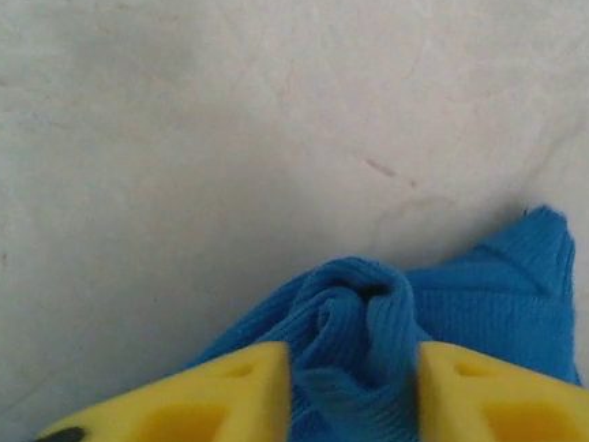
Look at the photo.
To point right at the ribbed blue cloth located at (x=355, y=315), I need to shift 0 millimetres right and 3 millimetres up.
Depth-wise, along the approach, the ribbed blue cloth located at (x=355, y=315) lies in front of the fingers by 10 millimetres.
